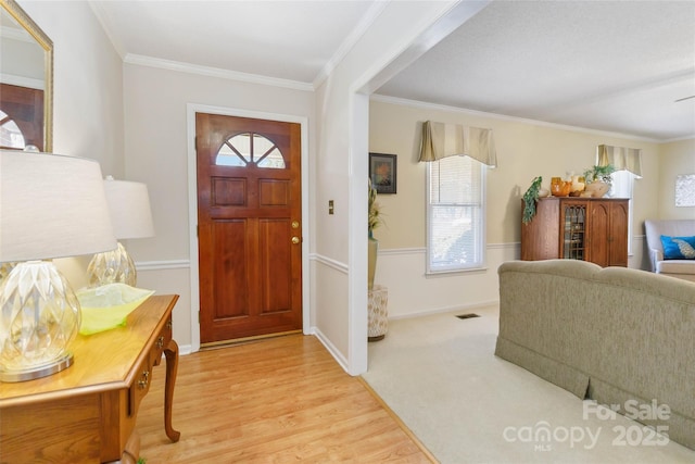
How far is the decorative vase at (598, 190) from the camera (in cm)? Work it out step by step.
Edges: (585, 189), (609, 189)
Real span ≈ 31.8 cm
Span in the image = 609 - 585 = 24 px
Focal length ≈ 320 px
Distance from the camera = focal length · real span / span in the image = 320 · 31.8 / 24 = 424.0 cm
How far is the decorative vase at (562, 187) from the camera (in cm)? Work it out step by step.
Edges: (550, 186), (571, 186)
Real span ≈ 26.9 cm
Span in the image = 571 - 550 = 21 px
Distance from the camera = focal length · real span / span in the image = 320 · 26.9 / 21 = 409.9 cm
